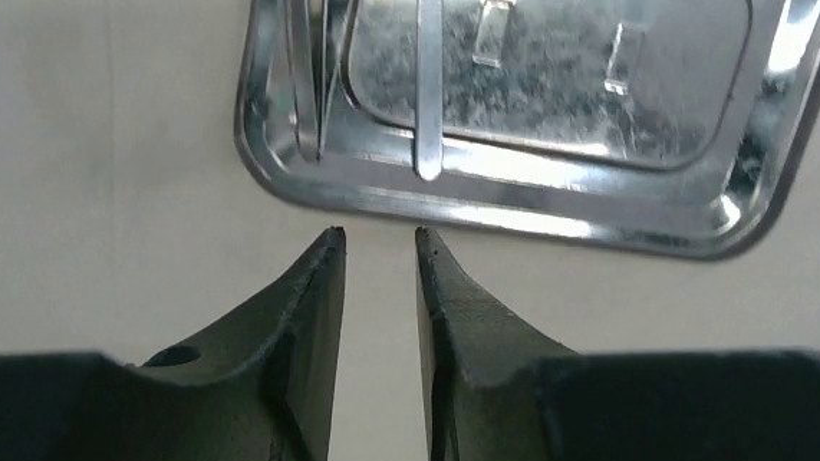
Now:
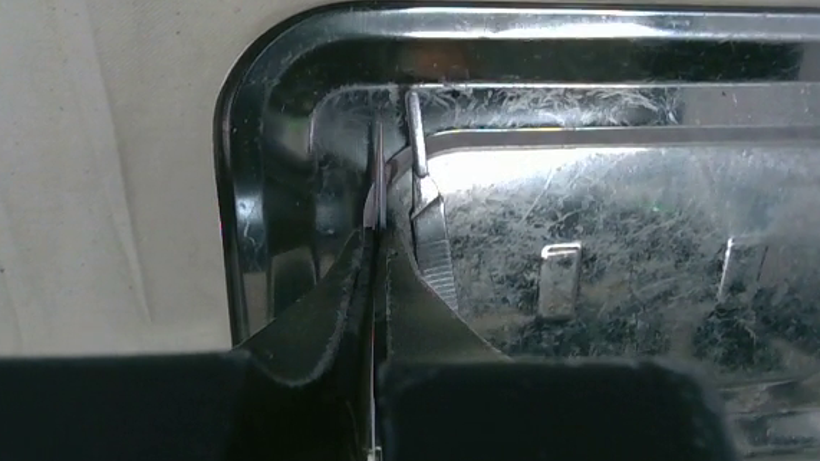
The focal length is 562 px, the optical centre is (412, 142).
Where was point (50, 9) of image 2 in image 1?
out of view
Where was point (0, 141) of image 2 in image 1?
out of view
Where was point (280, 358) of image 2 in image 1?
on the gripper
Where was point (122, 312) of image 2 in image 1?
out of view
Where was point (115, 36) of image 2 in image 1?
out of view
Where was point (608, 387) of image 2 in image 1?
on the gripper
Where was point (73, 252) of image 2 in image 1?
out of view
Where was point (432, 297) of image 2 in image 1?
on the gripper
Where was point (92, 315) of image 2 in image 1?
out of view
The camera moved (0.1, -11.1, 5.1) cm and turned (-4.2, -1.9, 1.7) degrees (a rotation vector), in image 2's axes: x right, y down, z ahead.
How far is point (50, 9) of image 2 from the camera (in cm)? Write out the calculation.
Match in image 1: out of view, so can't triangulate
Estimated depth ≈ 12.7 cm
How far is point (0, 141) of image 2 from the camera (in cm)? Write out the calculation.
Match in image 1: out of view, so can't triangulate
Estimated depth ≈ 13.4 cm
